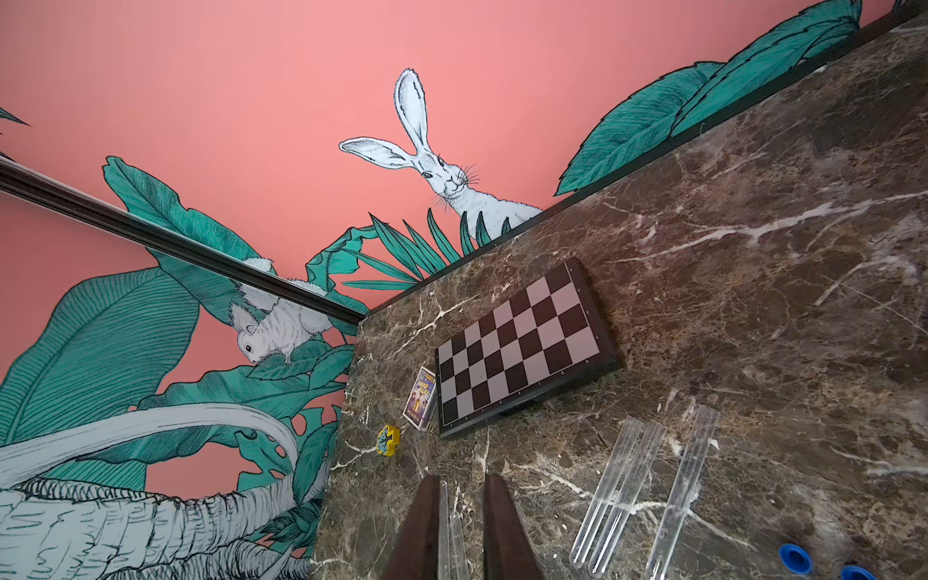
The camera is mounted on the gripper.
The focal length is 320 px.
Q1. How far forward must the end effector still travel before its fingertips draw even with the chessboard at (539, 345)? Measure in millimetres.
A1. 288 millimetres

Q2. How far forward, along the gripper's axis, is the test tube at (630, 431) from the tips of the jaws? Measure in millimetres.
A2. 181 millimetres

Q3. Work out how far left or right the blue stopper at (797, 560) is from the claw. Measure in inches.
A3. right 9 inches

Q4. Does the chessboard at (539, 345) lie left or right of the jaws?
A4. right

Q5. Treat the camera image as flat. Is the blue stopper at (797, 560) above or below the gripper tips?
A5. below

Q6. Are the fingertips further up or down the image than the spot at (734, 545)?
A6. up

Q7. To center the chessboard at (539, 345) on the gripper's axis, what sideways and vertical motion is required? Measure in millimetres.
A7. right 100 millimetres, then down 150 millimetres

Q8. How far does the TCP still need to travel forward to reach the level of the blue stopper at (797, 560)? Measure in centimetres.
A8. 6 centimetres

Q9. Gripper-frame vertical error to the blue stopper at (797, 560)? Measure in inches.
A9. down 6 inches

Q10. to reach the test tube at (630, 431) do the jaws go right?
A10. yes

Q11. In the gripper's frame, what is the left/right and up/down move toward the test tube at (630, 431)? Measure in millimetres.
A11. right 174 millimetres, then down 176 millimetres

